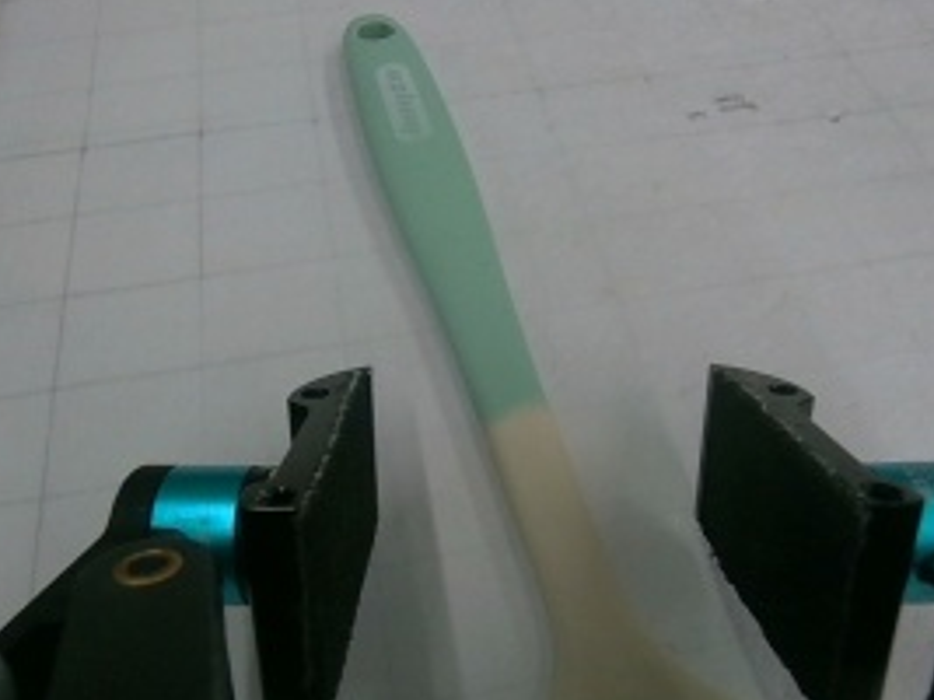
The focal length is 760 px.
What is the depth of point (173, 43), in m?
0.174
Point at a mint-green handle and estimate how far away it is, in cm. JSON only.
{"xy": [418, 152], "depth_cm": 14.8}
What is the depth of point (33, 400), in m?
0.122
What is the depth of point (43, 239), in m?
0.141
